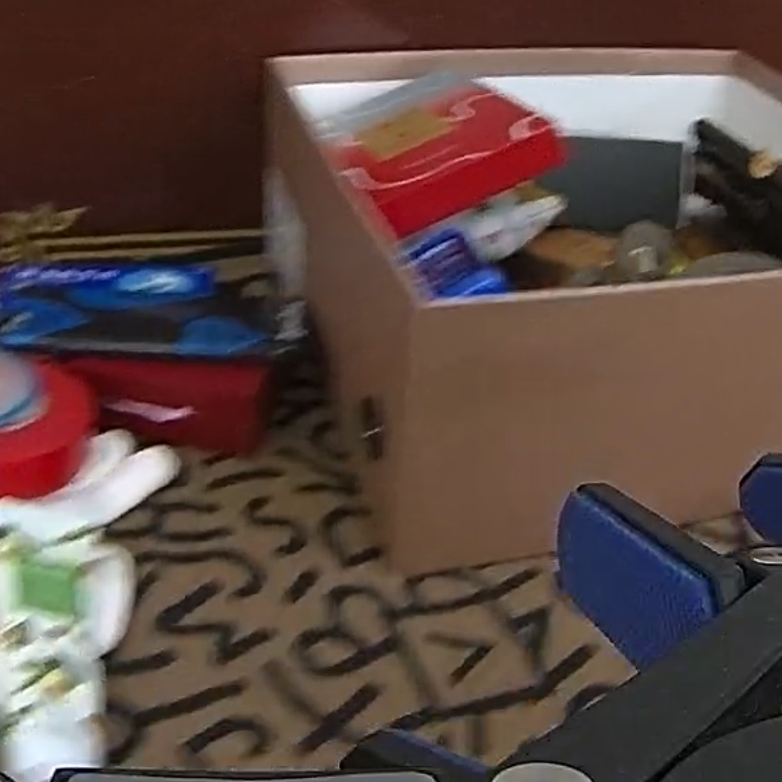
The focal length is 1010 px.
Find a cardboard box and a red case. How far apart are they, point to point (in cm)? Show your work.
Cardboard box: at (478, 412), depth ≈ 32.5 cm
Red case: at (165, 400), depth ≈ 41.5 cm
Difference in the image plane ≈ 11.1 cm
Depth difference = 41.5 - 32.5 = 9.0 cm
Straight-line distance = sqrt(difference in the image plane^2 + depth difference^2) = sqrt(11.1^2 + 9.0^2) = 14.3 cm
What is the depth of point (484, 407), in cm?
32.5
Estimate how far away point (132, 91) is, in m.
0.539
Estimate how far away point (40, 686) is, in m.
0.277
